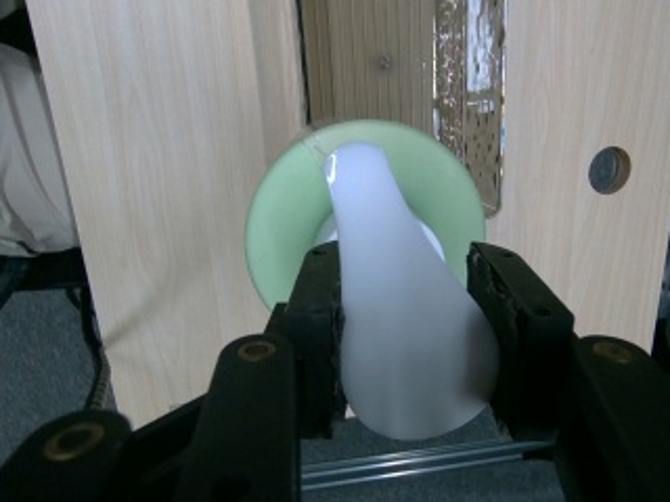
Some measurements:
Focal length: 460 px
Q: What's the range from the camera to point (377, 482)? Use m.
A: That's 1.316 m.
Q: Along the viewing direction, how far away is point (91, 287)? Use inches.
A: Looks like 16.7 in.
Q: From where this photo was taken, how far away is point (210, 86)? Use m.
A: Close to 0.391 m.
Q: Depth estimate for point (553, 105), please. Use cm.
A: Estimated at 42.8 cm.
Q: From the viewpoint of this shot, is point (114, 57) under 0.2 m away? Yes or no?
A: no
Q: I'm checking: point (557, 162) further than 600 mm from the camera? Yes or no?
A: no
